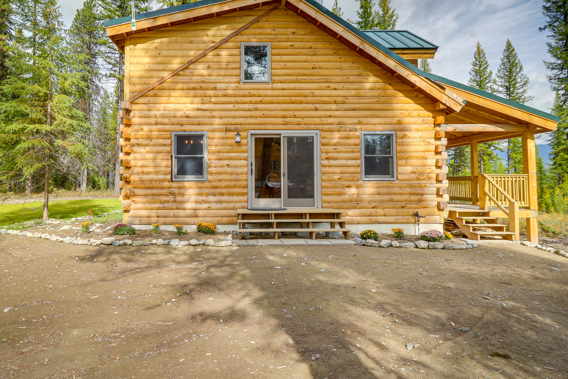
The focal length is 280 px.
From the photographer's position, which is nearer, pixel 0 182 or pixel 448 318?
pixel 448 318

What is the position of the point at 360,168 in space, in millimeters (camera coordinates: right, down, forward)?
(2241, -653, 8250)

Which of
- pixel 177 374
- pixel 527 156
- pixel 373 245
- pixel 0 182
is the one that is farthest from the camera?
pixel 0 182

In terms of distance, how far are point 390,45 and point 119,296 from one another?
10.8 metres

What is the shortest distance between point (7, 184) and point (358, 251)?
437 inches

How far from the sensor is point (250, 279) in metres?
4.73

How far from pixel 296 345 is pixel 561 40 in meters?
25.0

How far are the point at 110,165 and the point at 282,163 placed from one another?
2185 cm

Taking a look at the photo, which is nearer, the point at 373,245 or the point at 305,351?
the point at 305,351

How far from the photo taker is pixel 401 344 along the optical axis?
2.96 metres

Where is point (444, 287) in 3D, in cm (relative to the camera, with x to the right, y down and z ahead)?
(252, 151, 452)

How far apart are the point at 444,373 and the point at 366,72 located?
7.64 metres

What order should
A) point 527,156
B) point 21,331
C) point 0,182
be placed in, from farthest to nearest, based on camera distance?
point 0,182 → point 527,156 → point 21,331

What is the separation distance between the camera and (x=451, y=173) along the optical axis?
2875cm

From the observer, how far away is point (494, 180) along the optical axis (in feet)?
29.3

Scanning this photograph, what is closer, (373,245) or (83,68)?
(373,245)

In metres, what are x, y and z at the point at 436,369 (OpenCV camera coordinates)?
(1.34, 1.57, 2.59)

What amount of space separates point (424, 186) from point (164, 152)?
299 inches

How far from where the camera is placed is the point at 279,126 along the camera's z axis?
26.7ft

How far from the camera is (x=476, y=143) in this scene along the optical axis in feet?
37.8

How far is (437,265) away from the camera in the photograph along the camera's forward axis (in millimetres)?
5708

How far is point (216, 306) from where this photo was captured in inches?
149

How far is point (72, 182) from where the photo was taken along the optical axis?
23681 millimetres
